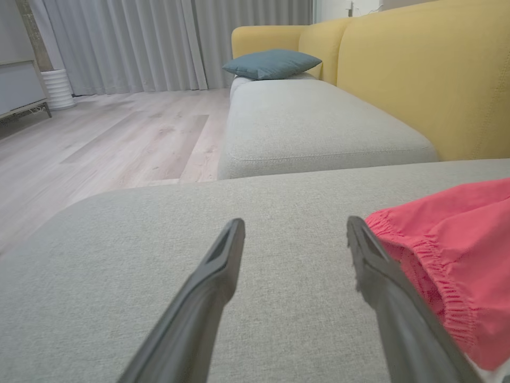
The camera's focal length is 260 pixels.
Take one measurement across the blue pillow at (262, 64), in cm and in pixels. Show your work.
Actual size ≈ 65.1 cm
Opposite edges: (222, 66), (321, 62)
Size in the image = √((321 - 222)² + (66 - 62)²) = 99 px
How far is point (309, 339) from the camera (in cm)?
18.8
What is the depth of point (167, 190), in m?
0.40
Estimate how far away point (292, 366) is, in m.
0.17
